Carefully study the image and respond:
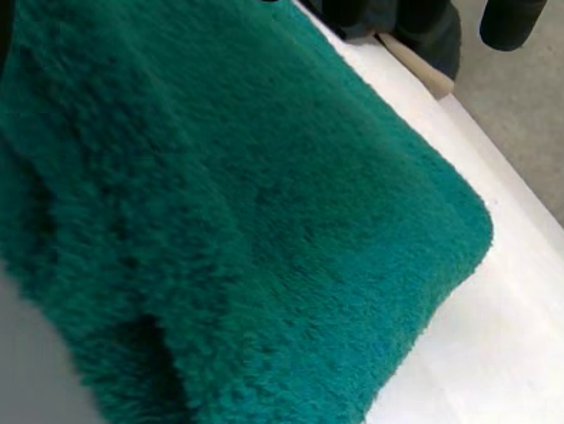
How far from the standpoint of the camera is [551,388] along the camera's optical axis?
0.959 ft

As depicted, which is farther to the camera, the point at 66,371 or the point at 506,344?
the point at 506,344

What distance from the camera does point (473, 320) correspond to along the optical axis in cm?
28.0

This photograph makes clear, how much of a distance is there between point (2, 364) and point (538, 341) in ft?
0.976

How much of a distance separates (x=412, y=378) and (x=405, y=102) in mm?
352

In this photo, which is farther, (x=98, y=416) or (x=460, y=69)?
(x=460, y=69)

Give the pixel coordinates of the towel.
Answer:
(249, 242)

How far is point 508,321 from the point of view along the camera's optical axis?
0.314 m

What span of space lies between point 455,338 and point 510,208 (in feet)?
1.002

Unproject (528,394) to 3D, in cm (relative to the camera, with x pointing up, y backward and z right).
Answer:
(-8.5, -26.8, 11.5)

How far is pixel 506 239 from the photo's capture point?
42.8 cm

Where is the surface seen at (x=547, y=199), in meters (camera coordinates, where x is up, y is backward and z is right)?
(0.015, -0.716, 0.326)

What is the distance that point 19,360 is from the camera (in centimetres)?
11.7

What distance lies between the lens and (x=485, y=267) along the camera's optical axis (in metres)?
0.350

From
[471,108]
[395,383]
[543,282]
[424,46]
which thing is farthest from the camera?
[471,108]

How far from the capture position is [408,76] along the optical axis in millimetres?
603

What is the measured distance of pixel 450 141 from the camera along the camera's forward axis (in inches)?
21.16

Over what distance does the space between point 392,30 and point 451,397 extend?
1.550 ft
